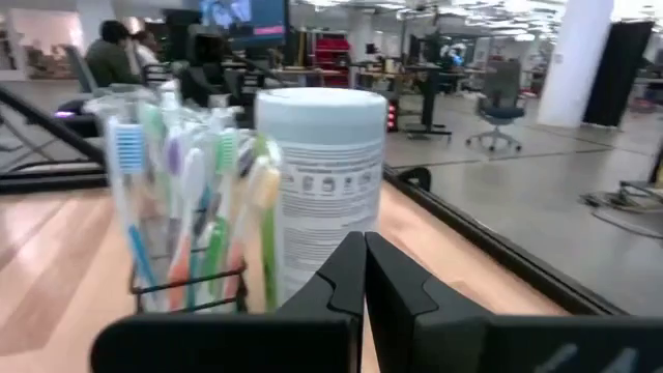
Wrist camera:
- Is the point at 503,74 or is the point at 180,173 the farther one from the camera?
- It's the point at 503,74.
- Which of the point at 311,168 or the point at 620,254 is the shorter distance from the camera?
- The point at 311,168 is in front.
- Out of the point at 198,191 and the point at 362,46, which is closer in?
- It's the point at 198,191.
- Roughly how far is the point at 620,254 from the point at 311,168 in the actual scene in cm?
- About 273.1 centimetres.
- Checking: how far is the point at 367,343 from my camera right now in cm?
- The camera is 30.2 centimetres from the point at 367,343.
